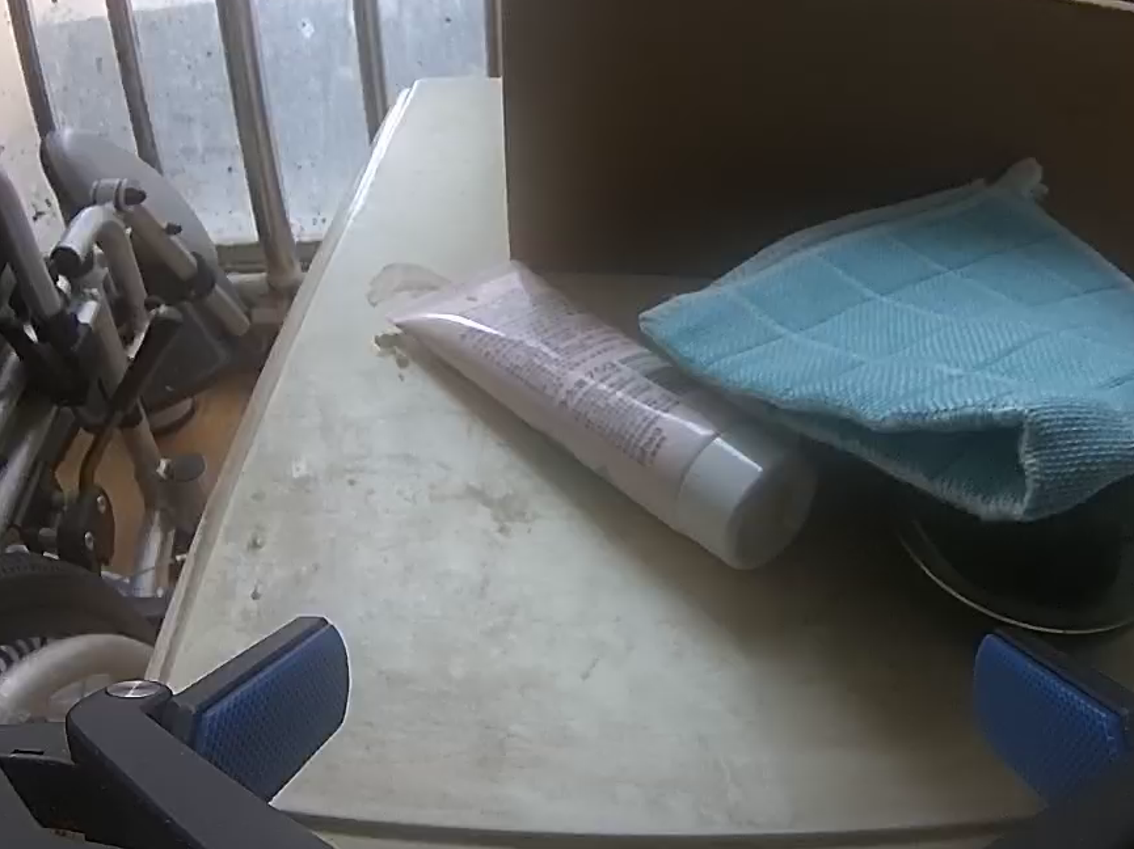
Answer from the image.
<question>Measured side to side, is the white tube larger than 0.6 inches? Return a boolean.</question>
<answer>True</answer>
<question>Now find how far the pale table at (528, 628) is from the white tube at (607, 412). Measure in inches.</question>
<answer>Approx. 2.3 inches.</answer>
<question>What distance is there between the open cardboard box at (974, 117) and the blue cloth at (961, 353) (inches)?</question>
<answer>Approx. 4.5 inches.</answer>
<question>Between the dark round dish and the white tube, which is further from where the shot was taken?</question>
<answer>The white tube.</answer>
